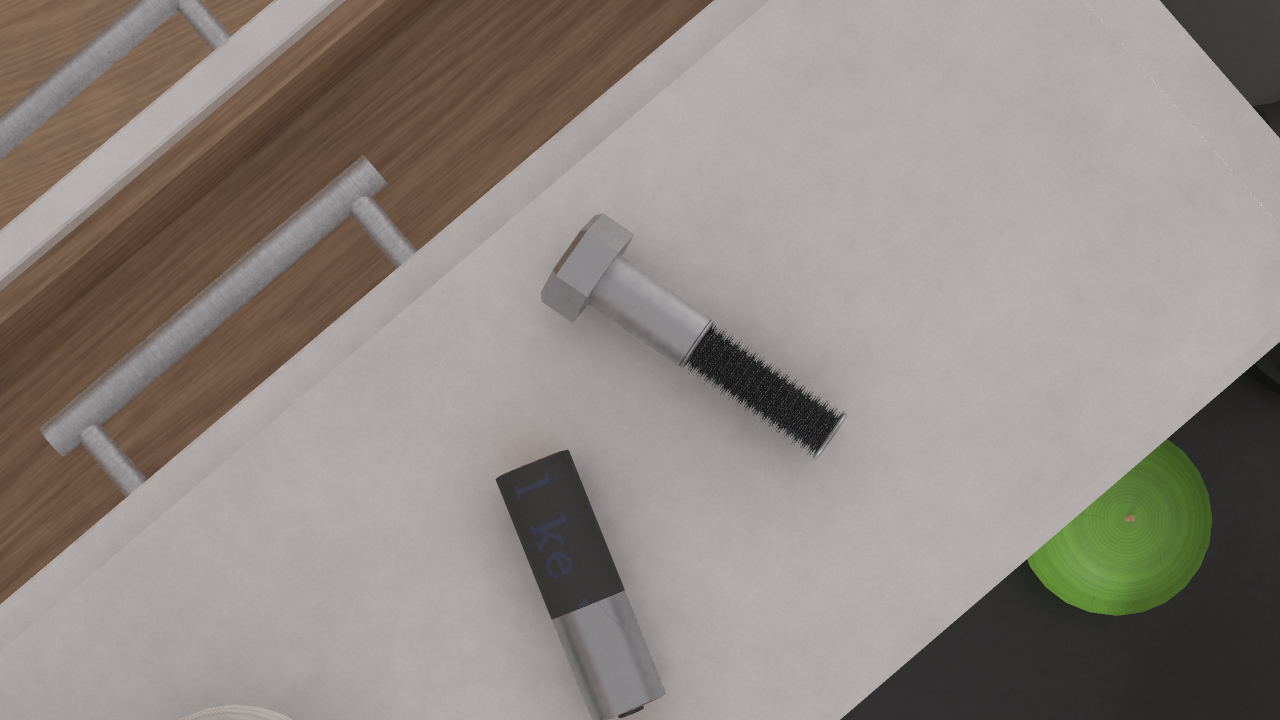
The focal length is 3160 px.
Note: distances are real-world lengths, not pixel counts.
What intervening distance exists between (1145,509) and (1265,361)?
0.09m

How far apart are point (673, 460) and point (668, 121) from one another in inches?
3.61

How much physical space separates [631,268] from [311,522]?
0.11 meters

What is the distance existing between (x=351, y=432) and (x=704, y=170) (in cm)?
11.9

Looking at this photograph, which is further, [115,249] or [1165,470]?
[1165,470]

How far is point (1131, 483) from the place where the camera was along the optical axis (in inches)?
49.27

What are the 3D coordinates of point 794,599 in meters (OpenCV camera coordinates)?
(0.041, 0.064, 0.849)

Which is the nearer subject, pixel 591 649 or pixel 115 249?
pixel 591 649

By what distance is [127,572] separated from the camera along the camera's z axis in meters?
0.85

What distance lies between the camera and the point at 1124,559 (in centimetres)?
125.0

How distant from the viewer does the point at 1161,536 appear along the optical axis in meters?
1.25

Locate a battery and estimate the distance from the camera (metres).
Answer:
[581, 586], 0.828 metres

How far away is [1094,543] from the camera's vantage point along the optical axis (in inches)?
49.23

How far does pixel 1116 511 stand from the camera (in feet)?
4.10

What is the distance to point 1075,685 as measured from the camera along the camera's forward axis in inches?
51.83

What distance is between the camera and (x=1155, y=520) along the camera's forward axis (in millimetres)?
1250

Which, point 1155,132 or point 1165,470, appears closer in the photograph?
point 1155,132

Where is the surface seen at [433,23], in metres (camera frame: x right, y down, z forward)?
(-0.068, -0.111, 1.039)
